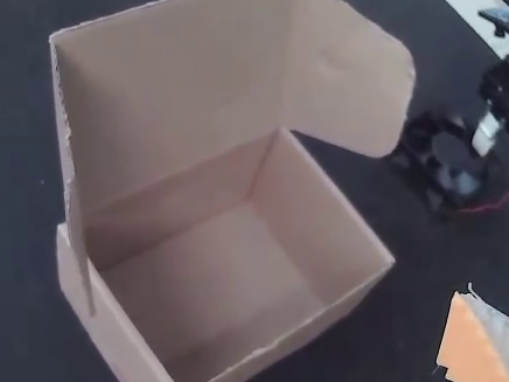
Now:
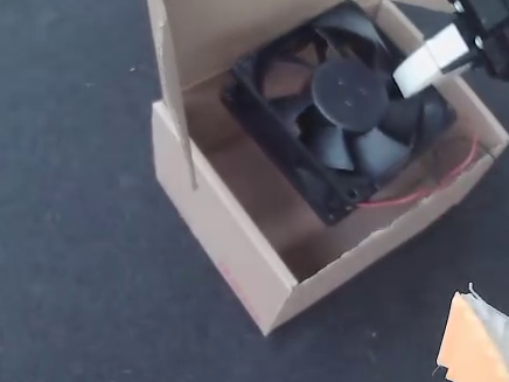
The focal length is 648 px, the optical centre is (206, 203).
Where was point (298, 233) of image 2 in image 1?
[188, 342]
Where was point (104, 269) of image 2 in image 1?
[11, 368]
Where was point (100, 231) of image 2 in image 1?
[8, 334]
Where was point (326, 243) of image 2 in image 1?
[213, 354]
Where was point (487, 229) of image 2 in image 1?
[372, 341]
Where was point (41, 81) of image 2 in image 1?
out of view
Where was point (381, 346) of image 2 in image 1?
out of view
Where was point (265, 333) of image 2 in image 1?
out of view
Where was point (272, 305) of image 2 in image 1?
out of view
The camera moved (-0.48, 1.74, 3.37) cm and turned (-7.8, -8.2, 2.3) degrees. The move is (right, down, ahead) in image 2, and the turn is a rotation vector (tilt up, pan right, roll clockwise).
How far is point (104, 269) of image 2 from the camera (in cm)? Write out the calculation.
Same point in image 1: (11, 368)
Lens distortion: too large to triangulate
Estimated depth ≈ 39.6 cm
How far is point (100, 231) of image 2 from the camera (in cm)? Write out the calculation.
Same point in image 1: (8, 334)
Lens distortion: too large to triangulate
Estimated depth ≈ 40.6 cm
